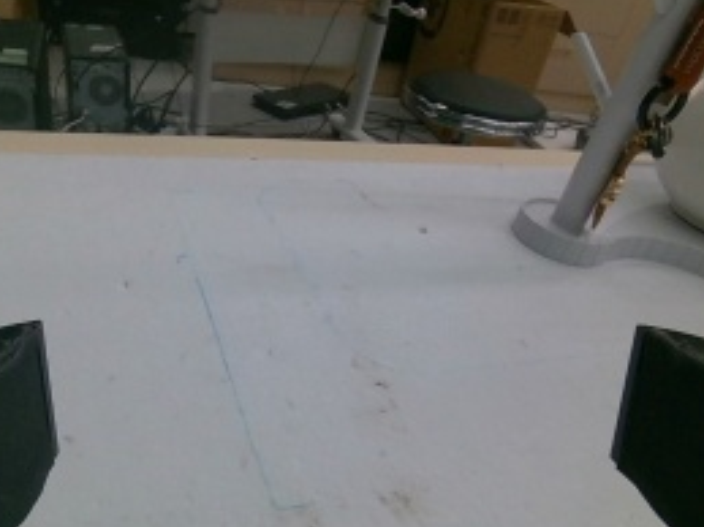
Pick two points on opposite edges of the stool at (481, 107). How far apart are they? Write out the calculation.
Real span ≈ 31.1 cm
Endpoints: (409, 107), (544, 107)
Span in the image = 544 − 409 = 135 px
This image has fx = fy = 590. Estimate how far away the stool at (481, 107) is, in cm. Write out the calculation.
Depth = focal length × real span / span in the image = 590 × 31.1 / 135 = 135.9 cm
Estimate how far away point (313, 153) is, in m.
0.452
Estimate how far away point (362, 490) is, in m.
0.202
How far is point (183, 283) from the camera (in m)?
0.278
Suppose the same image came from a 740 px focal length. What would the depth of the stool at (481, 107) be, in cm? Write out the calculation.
Depth = focal length × real span / span in the image = 740 × 31.1 / 135 = 170.5 cm
